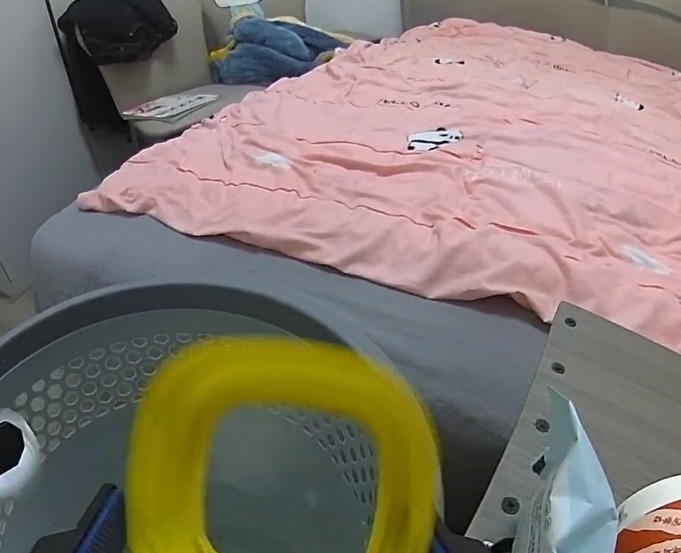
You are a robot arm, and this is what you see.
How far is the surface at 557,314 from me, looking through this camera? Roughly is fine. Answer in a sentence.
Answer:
That's 273 millimeters.
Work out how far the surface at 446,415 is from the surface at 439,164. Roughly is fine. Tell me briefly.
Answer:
398 millimeters
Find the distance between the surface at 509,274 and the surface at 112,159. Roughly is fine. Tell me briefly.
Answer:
About 1587 millimeters apart.
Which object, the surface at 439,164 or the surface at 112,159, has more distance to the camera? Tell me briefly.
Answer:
The surface at 112,159, by depth.
